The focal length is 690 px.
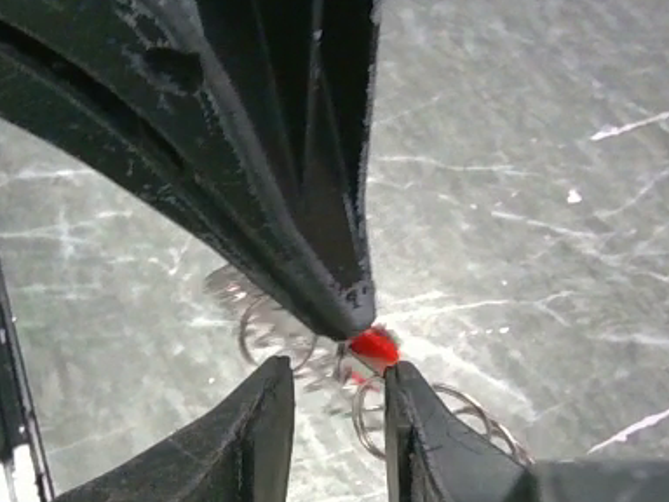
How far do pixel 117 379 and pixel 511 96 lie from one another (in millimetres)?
401

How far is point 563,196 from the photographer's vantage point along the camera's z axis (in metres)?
0.550

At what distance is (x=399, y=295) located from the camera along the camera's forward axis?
0.507 meters

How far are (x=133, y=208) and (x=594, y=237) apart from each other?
0.364 m

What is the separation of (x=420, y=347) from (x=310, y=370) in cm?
8.0

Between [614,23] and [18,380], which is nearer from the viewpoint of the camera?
[18,380]

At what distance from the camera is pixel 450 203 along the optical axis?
548 mm

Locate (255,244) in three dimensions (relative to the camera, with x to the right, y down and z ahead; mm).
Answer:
(-15, -1, 132)

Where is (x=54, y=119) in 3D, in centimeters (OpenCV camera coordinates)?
(-4.4, -2.1, 11.0)

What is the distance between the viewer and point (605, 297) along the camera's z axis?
19.77 inches

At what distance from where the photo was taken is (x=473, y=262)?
52.0cm

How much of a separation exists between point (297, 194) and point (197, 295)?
1.282 feet

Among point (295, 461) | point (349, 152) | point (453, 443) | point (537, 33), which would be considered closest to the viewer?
point (453, 443)

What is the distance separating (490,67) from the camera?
624 millimetres

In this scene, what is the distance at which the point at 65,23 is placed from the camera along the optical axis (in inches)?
3.54

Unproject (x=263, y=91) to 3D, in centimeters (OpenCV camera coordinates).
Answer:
(-1.3, -3.0, 13.0)

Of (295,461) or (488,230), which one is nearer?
(295,461)

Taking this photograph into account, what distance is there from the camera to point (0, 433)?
0.451 m

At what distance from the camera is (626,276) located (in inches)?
20.11

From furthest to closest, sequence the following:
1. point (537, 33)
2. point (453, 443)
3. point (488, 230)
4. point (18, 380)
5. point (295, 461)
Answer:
1. point (537, 33)
2. point (488, 230)
3. point (18, 380)
4. point (295, 461)
5. point (453, 443)

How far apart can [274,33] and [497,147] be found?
1.545ft

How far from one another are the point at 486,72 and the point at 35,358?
441 mm
